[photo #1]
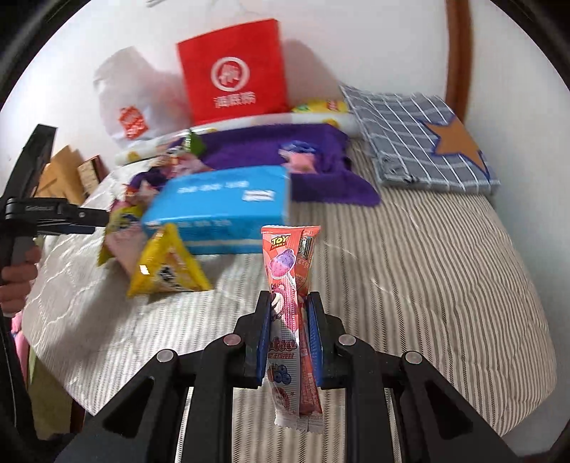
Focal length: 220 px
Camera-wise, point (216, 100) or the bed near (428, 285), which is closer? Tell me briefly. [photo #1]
The bed near (428, 285) is closer.
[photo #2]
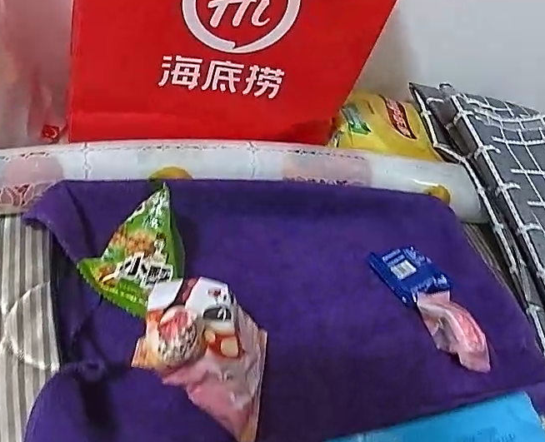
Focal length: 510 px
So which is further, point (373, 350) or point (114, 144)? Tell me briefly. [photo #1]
Point (114, 144) lies farther out.
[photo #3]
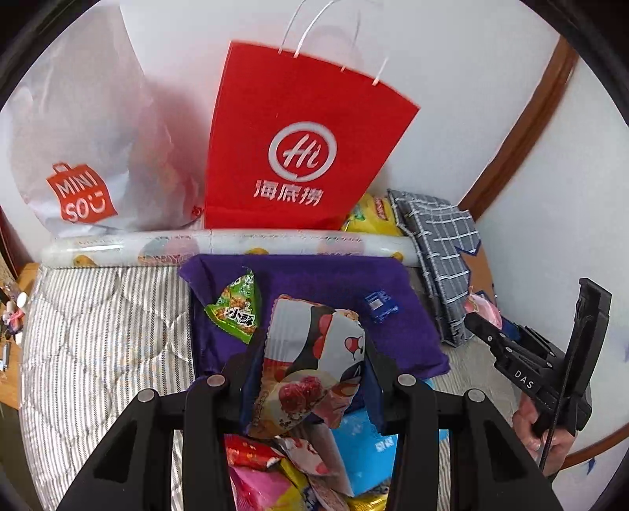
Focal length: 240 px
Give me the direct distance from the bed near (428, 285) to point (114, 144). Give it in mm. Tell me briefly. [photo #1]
The distance is about 989 mm.
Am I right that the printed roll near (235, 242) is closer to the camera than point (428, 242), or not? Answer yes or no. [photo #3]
Yes.
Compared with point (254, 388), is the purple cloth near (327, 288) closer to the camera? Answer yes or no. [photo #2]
No.
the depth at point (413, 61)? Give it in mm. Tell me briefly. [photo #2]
Estimated at 574 mm.
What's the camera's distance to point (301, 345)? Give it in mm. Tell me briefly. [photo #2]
Maybe 322 mm.
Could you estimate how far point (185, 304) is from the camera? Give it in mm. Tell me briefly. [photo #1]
It's roughly 189 mm from the lens.
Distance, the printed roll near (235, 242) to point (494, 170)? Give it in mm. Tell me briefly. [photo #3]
They're about 689 mm apart.
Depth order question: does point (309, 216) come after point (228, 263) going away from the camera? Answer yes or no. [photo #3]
Yes.
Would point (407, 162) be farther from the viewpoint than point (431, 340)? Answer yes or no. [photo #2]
Yes.
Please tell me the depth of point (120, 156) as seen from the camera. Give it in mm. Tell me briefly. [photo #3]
Maybe 163 mm.
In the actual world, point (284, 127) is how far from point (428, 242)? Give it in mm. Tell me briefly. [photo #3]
Estimated: 305 mm.
